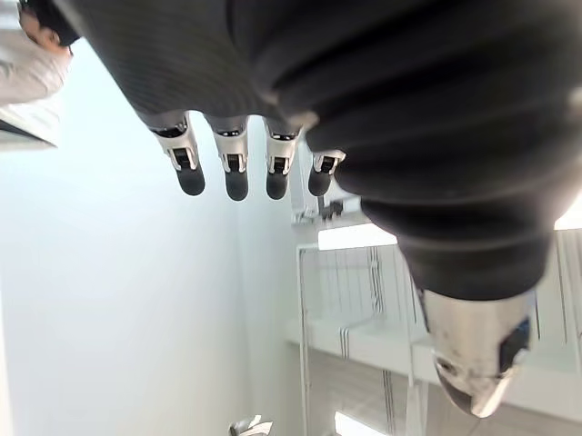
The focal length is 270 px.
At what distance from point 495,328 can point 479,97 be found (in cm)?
6.0

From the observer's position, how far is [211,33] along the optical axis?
0.186 feet

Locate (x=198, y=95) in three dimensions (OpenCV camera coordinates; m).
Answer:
(-0.028, -0.036, 0.077)

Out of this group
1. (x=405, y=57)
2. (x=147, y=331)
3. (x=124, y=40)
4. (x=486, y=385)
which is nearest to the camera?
(x=405, y=57)

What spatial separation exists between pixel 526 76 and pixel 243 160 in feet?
0.44

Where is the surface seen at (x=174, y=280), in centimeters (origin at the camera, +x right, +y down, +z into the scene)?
(-89.2, 39.7, 198.5)

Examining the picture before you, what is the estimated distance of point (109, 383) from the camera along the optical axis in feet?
5.73

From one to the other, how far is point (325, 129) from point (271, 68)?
0.71 inches

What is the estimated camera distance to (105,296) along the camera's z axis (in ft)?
5.81

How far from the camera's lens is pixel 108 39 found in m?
0.06

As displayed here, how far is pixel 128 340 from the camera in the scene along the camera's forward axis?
5.963 ft

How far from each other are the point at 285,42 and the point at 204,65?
0.089 ft

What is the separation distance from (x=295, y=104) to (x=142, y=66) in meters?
0.04

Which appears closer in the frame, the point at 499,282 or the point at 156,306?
the point at 499,282

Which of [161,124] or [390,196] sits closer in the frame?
[390,196]

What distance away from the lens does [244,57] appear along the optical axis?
0.06 metres

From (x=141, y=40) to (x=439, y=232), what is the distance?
8.2 centimetres

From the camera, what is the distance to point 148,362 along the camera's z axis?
6.118 ft

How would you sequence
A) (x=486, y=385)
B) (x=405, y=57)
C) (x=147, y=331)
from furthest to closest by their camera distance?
(x=147, y=331), (x=486, y=385), (x=405, y=57)

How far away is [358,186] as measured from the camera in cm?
6.8

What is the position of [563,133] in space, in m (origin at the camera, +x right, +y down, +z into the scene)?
(0.045, -0.015, 0.046)

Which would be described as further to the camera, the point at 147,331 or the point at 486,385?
the point at 147,331

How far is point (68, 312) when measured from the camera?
166.7 centimetres
